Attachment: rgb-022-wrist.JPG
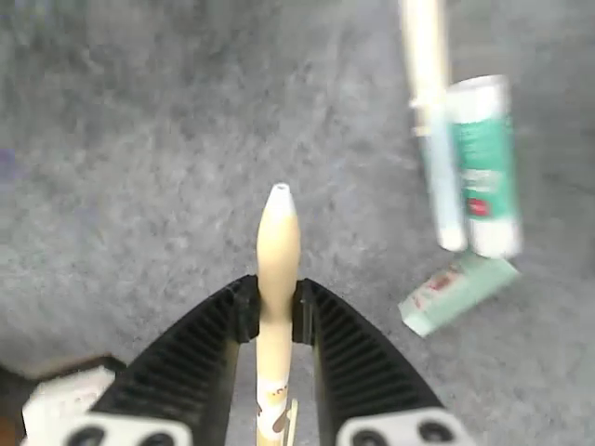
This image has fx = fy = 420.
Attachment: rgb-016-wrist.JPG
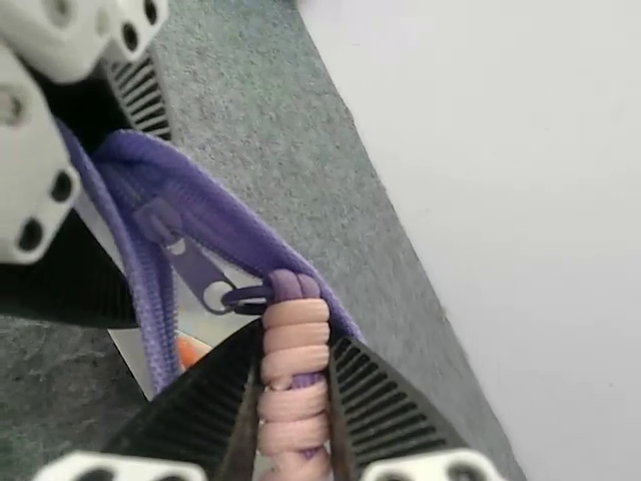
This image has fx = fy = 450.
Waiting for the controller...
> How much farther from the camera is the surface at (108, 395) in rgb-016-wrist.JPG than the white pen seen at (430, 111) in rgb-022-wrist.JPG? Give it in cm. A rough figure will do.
8 cm.
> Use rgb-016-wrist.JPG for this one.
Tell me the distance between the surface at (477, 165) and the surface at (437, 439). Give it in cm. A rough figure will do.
49 cm.
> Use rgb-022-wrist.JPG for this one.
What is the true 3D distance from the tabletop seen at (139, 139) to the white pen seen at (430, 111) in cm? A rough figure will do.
13 cm.
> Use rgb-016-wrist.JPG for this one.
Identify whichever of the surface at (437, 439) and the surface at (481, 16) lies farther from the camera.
The surface at (481, 16).
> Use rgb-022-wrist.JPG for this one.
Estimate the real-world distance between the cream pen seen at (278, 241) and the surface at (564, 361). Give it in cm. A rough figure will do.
23 cm.
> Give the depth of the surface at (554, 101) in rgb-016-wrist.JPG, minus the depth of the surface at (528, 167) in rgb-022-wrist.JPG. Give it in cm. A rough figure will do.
26 cm.
